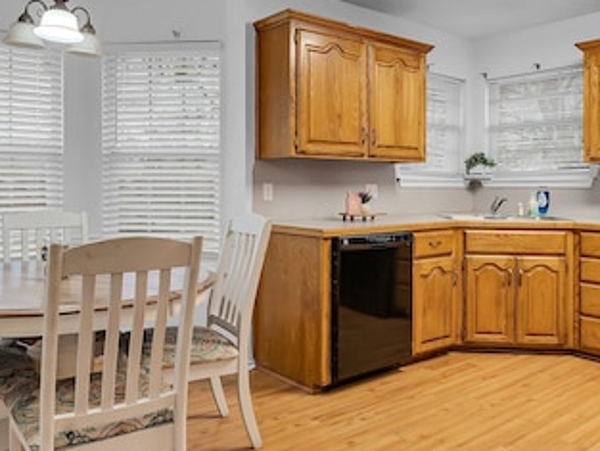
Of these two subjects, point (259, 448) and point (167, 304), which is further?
point (259, 448)

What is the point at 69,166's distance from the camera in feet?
12.8

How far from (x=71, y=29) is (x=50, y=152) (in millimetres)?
1635

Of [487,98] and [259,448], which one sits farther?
[487,98]

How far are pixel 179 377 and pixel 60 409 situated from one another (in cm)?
40

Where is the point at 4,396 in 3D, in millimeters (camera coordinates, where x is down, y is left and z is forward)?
(606, 1063, 2100)

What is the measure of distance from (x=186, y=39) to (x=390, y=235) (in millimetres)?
1913

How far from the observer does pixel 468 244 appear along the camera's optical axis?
410 cm

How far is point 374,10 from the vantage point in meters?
4.40

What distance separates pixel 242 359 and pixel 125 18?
2.60 metres

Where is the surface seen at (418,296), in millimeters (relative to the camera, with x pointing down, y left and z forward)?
(457, -785, 3841)

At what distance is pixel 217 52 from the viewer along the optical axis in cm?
382

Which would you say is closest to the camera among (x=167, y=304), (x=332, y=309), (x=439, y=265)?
(x=167, y=304)

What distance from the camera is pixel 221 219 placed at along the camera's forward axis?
12.7 feet

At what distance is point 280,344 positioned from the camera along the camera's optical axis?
362cm

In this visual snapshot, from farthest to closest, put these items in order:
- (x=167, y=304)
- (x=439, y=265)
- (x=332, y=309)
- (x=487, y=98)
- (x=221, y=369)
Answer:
(x=487, y=98) > (x=439, y=265) > (x=332, y=309) > (x=221, y=369) > (x=167, y=304)

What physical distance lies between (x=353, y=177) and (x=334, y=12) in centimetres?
124

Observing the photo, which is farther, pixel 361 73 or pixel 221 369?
pixel 361 73

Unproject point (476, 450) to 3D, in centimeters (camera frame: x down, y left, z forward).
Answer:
(101, -80, 270)

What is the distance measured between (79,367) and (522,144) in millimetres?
4335

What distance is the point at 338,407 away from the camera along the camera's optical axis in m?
3.19

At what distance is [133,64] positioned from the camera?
12.8ft

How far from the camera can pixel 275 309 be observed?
3.65 metres
